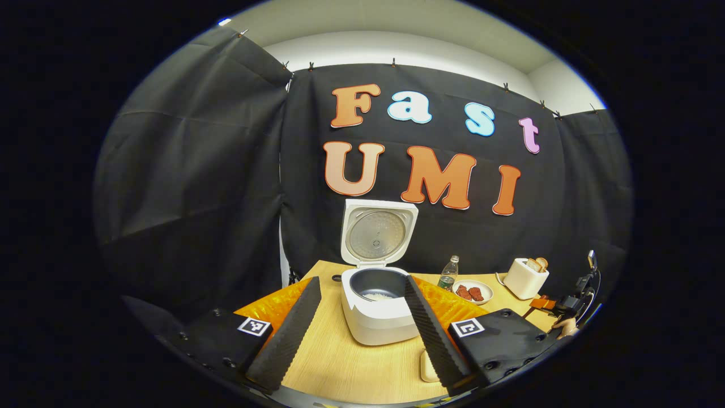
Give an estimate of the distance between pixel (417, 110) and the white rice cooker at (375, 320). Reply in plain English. Taking depth into account, pixel (417, 110) and the white rice cooker at (375, 320) are 40.0 inches apart.
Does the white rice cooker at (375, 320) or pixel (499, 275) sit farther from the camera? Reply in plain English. When the white rice cooker at (375, 320) and pixel (499, 275) are compared by camera distance, the farther is pixel (499, 275).
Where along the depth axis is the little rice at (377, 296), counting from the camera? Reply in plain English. The estimated depth of the little rice at (377, 296) from the camera is 23.6 inches.
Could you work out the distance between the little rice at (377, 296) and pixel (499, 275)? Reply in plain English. Taking depth into account, the little rice at (377, 296) and pixel (499, 275) are 29.8 inches apart.
